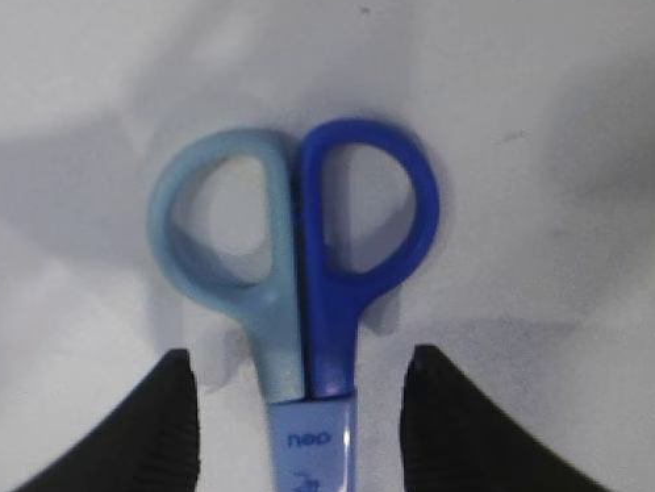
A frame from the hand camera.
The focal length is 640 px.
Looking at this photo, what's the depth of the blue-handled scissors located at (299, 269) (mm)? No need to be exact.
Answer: Roughly 119 millimeters from the viewpoint.
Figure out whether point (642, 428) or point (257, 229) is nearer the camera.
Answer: Pretty sure it's point (257, 229).
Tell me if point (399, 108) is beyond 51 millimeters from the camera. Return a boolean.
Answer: True
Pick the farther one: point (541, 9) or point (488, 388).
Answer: Point (488, 388) sits farther back.
